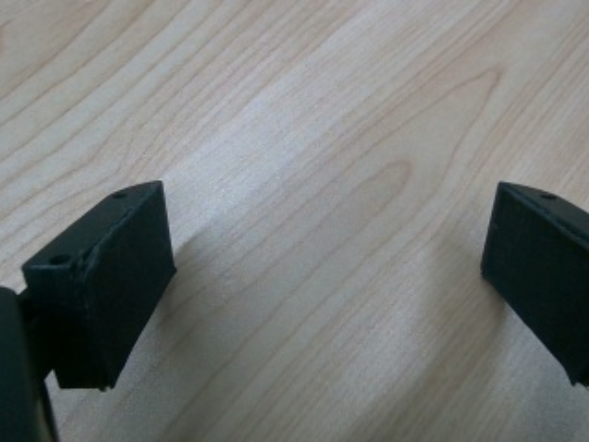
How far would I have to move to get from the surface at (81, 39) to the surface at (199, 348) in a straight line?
About 0.11 metres.

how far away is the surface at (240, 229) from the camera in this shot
About 0.11 metres.

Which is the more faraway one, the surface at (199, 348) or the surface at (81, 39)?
The surface at (81, 39).

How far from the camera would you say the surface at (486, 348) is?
About 0.10 metres.

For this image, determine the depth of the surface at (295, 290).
About 0.10 metres.

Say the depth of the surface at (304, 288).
About 0.10 metres.

